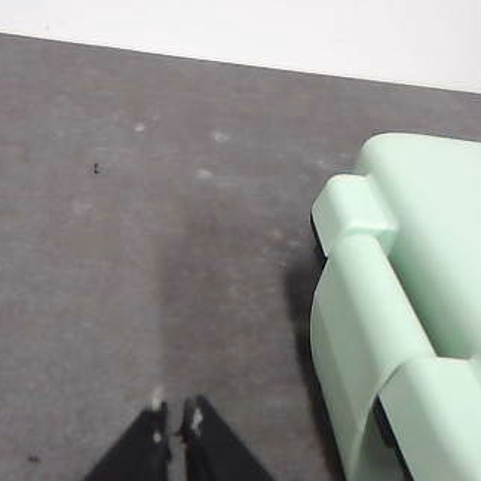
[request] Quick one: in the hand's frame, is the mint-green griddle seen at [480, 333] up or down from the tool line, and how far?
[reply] 2.6 cm down
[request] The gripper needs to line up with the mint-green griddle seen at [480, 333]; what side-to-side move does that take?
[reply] 9.4 cm to the right
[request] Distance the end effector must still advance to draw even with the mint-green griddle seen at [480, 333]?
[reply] About 8.7 cm
